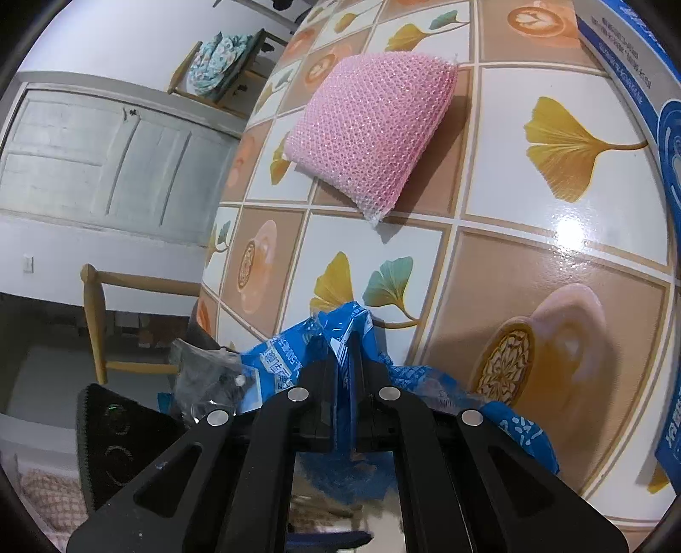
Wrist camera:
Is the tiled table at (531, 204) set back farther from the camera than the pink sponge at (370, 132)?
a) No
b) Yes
a)
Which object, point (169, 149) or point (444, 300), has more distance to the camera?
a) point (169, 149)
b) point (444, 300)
a)
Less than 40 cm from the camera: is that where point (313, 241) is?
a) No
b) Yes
b)
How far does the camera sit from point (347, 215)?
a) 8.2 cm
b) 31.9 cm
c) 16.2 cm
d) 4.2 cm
c)
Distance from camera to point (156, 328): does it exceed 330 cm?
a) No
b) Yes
a)
